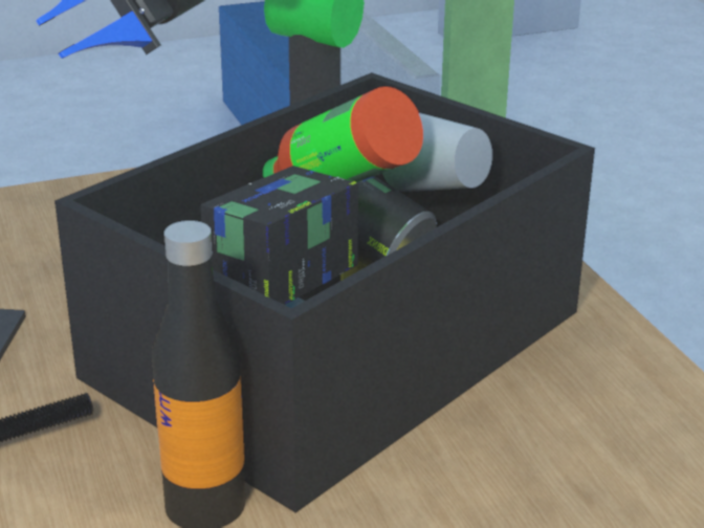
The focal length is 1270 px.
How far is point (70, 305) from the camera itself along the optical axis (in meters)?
1.056

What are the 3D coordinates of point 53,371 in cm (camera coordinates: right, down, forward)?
(-25.6, 9.2, 110.5)

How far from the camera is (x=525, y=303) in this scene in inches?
43.64

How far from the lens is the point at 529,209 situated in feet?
3.469

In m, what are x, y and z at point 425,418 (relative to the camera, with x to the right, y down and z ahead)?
(0.061, 0.127, 1.045)

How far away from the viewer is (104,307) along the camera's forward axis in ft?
3.352

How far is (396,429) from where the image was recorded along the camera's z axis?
1015 millimetres

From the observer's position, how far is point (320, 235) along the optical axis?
99.6 cm

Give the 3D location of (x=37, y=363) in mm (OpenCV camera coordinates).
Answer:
(-273, 86, 1116)

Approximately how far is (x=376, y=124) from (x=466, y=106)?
0.593 ft

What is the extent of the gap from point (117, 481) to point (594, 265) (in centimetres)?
204.8

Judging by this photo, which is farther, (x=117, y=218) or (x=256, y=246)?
(x=117, y=218)

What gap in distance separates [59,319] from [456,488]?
422 mm

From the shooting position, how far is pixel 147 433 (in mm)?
1031

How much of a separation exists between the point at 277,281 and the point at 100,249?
0.469 ft

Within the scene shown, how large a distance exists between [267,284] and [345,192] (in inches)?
4.11

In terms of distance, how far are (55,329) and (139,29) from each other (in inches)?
11.21

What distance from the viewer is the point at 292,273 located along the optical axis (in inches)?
38.60

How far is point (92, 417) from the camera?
1049 millimetres
